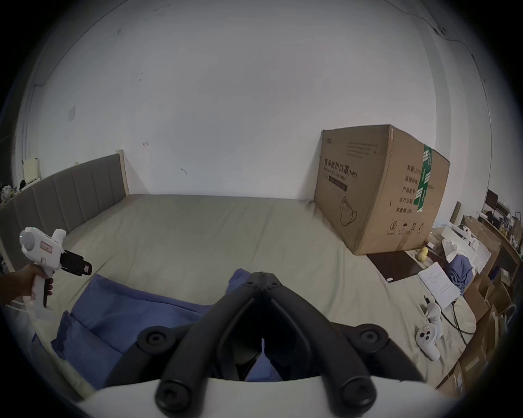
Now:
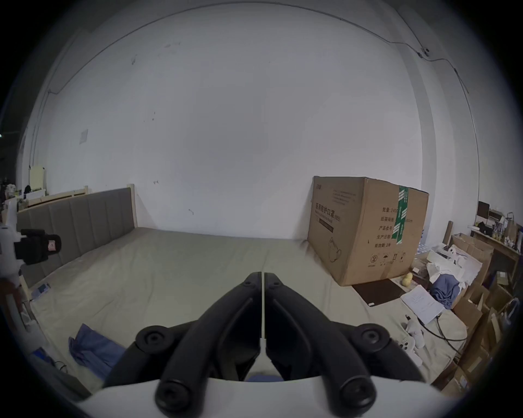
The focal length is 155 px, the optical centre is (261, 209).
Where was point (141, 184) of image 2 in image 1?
[130, 149]
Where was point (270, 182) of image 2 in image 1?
[273, 134]
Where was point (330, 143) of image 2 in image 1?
[341, 95]
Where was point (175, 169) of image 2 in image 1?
[165, 126]
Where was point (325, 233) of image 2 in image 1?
[337, 192]
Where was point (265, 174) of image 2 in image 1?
[267, 124]
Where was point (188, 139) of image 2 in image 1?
[178, 92]
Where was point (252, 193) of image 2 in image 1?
[251, 147]
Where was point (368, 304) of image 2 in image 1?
[386, 279]
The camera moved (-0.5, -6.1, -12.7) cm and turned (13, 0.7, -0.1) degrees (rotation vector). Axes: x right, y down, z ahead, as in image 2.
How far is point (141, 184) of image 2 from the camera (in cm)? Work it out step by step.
Same point in image 1: (130, 149)
Lens distortion: too large to triangulate
Depth by eye ≈ 107.0 cm
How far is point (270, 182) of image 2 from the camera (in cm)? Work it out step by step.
Same point in image 1: (273, 134)
Lens distortion: too large to triangulate
Depth by eye ≈ 111.2 cm
